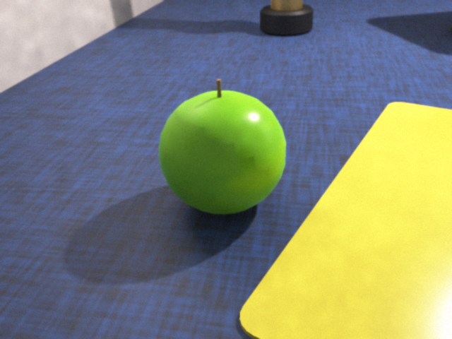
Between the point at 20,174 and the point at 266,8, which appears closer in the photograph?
the point at 20,174

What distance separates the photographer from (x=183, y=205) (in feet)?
0.91

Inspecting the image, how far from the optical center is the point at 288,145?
343 millimetres

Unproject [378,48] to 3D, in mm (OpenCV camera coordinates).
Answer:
(203, -161, 570)

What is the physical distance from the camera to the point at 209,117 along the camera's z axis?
23.0 cm

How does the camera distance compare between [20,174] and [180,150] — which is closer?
[180,150]

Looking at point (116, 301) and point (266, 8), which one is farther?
point (266, 8)

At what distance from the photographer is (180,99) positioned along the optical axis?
44.1 cm

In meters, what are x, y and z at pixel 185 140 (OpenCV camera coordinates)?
(-0.022, -0.016, 0.230)

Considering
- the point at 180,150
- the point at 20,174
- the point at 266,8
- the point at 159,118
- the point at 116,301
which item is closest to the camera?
the point at 116,301

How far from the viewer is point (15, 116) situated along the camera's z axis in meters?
0.42

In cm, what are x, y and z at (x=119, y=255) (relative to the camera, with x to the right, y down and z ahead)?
(-5.9, 4.8, 23.9)

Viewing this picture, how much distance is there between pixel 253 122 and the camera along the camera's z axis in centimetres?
23.2

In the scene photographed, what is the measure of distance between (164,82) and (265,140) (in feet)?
0.93

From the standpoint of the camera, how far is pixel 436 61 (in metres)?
0.51

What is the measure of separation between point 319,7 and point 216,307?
0.76 metres

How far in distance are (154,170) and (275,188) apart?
0.302 feet

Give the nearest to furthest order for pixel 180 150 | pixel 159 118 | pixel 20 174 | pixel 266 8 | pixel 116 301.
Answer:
pixel 116 301 → pixel 180 150 → pixel 20 174 → pixel 159 118 → pixel 266 8

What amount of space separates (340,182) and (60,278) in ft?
0.60

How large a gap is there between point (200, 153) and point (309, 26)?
0.49 m

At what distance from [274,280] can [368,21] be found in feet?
2.02

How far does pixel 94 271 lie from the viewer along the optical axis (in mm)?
228

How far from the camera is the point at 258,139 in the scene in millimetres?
230
